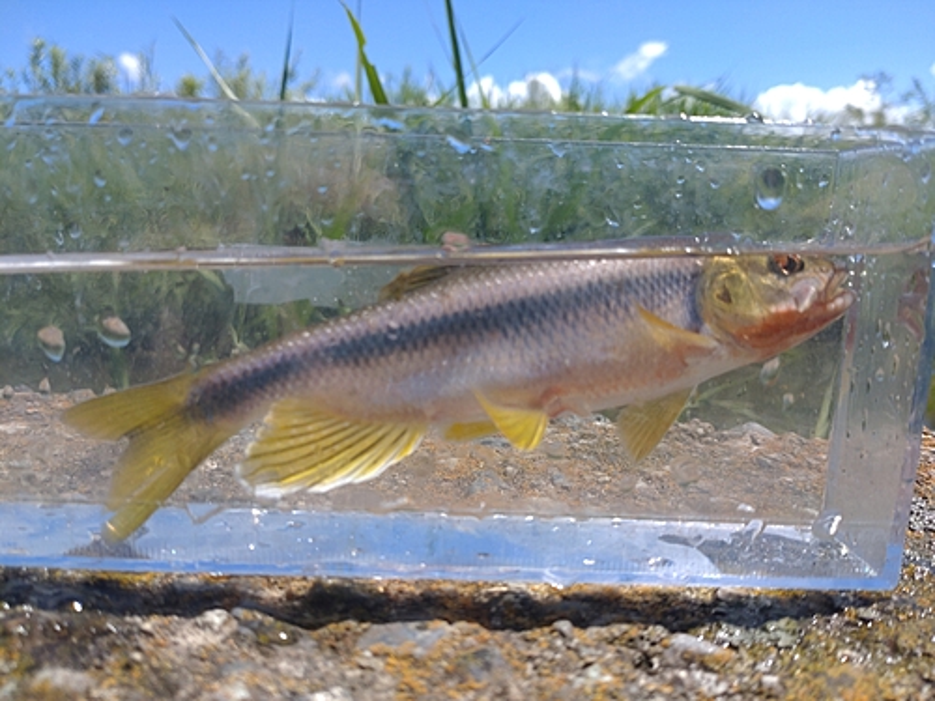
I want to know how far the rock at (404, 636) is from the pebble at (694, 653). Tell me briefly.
Roughly 4.7 centimetres.
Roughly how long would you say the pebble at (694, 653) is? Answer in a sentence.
I'd guess 1.1 centimetres.
